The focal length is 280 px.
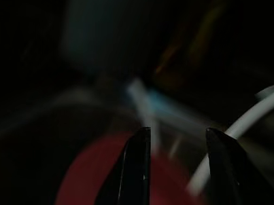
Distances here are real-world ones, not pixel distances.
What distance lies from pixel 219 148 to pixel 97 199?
0.043 metres

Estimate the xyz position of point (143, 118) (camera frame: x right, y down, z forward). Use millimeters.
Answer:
(7, 18, 318)

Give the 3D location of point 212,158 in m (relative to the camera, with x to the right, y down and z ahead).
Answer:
(0.026, 0.019, 0.095)

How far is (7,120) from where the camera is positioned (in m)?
0.239

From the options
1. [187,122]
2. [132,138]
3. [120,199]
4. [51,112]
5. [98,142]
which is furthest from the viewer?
[187,122]

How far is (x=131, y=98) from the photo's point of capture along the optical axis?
325 millimetres

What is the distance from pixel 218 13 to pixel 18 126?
243 millimetres

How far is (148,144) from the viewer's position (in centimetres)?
9.4

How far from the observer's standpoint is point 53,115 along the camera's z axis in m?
0.288

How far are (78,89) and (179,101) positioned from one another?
0.402ft

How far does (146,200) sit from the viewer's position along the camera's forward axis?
0.244 ft

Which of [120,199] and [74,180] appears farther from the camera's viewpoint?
[74,180]

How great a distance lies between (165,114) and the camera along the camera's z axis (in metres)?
0.331

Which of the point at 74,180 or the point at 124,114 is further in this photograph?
the point at 124,114

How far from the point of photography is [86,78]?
0.324 m

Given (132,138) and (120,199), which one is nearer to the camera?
(120,199)

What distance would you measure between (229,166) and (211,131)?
2.3 centimetres

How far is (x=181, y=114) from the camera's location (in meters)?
0.331

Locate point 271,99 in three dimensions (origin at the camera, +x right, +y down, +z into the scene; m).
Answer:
(0.096, -0.002, 0.191)

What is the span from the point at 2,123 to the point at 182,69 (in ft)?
0.703

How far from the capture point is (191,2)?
12.05 inches

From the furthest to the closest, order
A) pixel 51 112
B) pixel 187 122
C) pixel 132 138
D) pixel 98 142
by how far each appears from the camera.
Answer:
1. pixel 187 122
2. pixel 51 112
3. pixel 98 142
4. pixel 132 138
